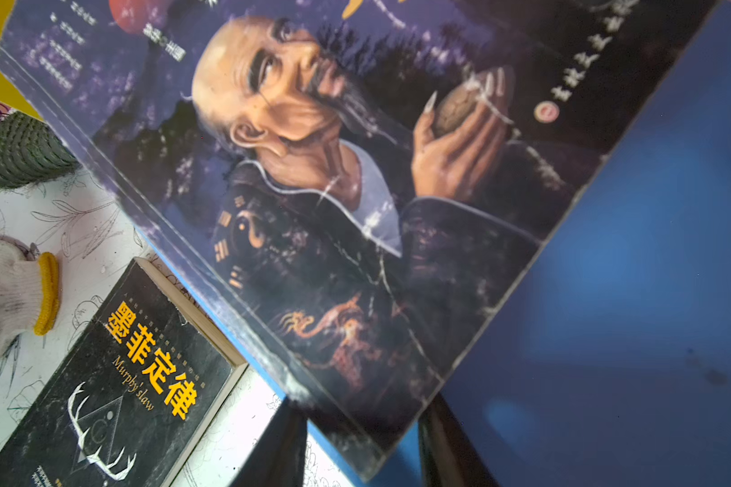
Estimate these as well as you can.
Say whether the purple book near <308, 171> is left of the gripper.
yes
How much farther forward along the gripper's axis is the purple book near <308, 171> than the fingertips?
Close to 0.8 inches.
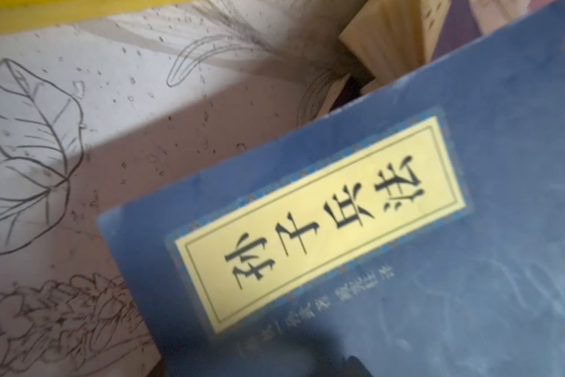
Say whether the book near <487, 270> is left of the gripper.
no
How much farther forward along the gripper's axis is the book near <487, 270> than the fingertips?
Close to 0.6 inches.
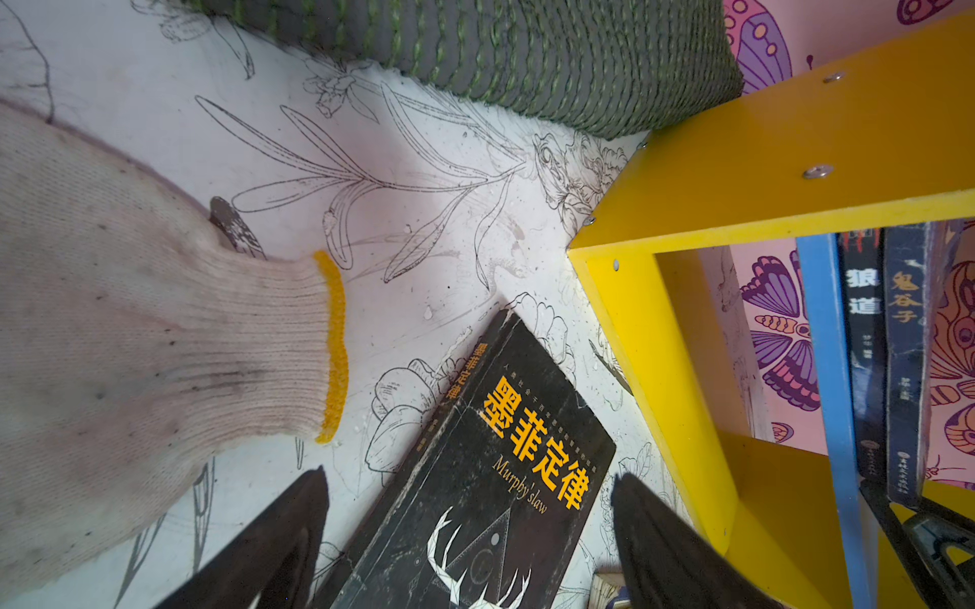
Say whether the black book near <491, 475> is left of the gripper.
no
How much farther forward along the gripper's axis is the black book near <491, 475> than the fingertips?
Close to 2.9 inches.
